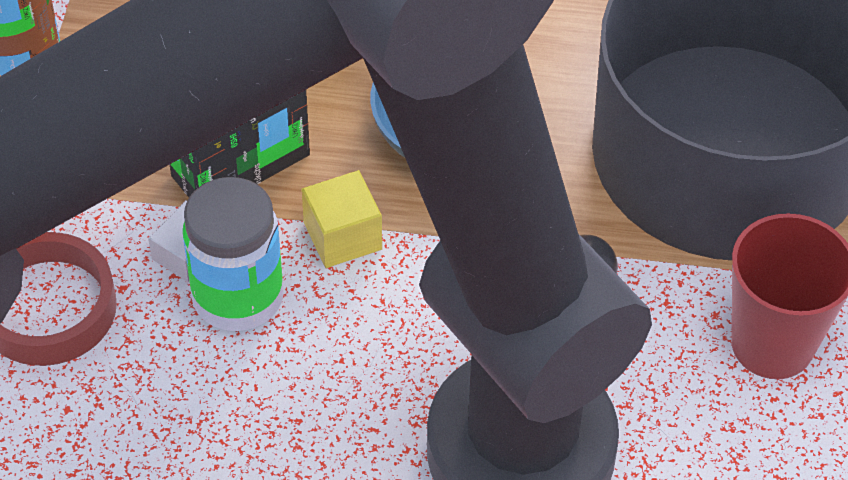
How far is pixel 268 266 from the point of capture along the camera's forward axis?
1305 millimetres

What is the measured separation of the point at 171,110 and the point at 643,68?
687 mm

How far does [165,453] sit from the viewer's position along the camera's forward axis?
4.251 ft

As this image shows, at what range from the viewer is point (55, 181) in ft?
2.872

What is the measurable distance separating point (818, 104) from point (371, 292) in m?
0.359

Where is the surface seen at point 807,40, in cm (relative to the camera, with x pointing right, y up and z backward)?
(27.6, 14.3, -146.1)

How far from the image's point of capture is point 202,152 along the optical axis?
1.355 m

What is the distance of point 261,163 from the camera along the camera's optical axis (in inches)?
55.39

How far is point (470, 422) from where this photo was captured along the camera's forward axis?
49.19 inches

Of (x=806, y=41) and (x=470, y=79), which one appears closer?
(x=470, y=79)

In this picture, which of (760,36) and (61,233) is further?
(760,36)

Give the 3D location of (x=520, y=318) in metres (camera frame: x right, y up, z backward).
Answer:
(0.052, -0.042, -1.096)

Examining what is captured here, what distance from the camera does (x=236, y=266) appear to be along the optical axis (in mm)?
1286

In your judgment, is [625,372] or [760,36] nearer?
[625,372]

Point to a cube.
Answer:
(342, 219)

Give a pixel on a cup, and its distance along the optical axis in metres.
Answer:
[788,280], 1.336 metres

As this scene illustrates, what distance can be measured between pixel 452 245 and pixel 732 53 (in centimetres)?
52.1

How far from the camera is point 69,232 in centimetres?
139.7

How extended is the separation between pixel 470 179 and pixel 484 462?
34.0 cm
